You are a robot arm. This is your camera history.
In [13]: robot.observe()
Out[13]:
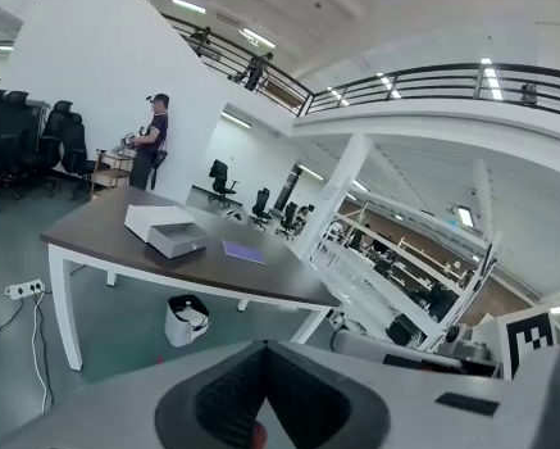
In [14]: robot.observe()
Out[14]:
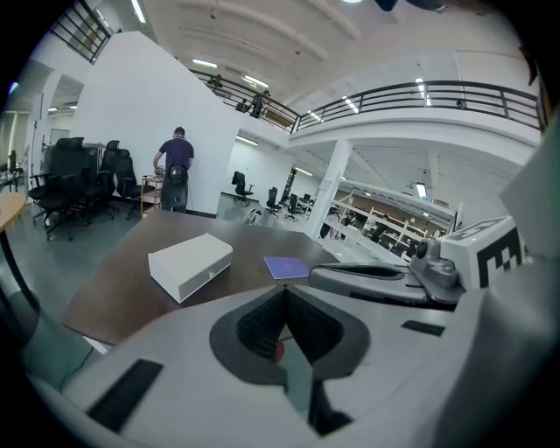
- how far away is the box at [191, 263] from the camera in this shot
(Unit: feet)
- roughly 1.1 feet
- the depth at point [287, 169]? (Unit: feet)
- roughly 19.3 feet
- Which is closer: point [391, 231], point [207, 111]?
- point [207, 111]
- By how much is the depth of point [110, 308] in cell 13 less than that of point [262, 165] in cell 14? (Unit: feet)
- 14.5 feet
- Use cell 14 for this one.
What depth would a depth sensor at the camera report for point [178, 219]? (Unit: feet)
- roughly 2.2 feet
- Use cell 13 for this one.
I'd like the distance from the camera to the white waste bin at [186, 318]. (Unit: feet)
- roughly 3.1 feet
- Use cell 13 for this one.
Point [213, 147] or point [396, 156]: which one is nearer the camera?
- point [396, 156]
